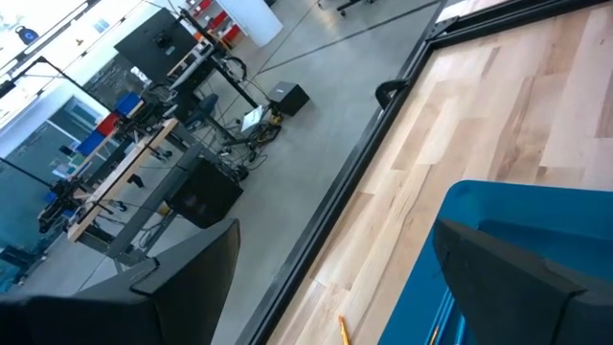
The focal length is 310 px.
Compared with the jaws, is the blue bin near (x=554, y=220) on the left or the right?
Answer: right
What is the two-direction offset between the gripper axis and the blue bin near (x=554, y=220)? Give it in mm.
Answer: right by 242 millimeters; down by 97 millimeters
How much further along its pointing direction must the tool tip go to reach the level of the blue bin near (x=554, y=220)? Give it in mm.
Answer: 187 millimeters
